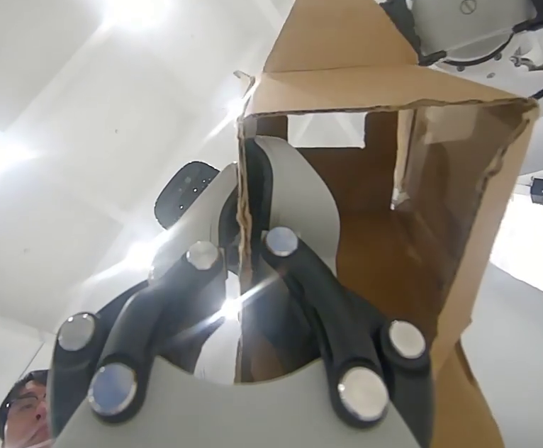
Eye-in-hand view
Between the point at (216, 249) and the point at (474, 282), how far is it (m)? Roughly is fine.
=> 0.1 m
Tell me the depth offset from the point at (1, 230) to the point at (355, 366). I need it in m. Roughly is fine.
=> -3.2 m
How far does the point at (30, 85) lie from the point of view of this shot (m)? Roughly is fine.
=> 2.9 m
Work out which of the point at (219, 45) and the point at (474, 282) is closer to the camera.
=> the point at (474, 282)
